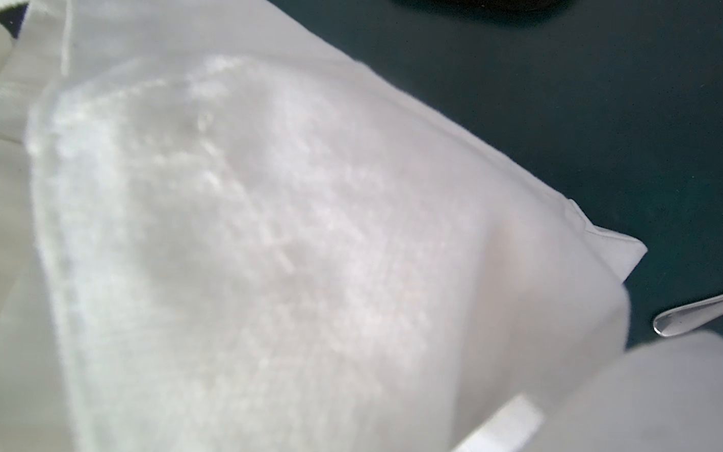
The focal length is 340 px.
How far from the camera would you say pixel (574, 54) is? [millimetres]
293 millimetres
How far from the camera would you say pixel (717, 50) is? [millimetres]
261 millimetres
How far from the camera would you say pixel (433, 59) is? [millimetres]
332 millimetres
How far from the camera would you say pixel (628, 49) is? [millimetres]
280 millimetres
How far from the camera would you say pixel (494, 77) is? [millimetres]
311 millimetres
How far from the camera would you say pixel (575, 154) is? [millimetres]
282 millimetres
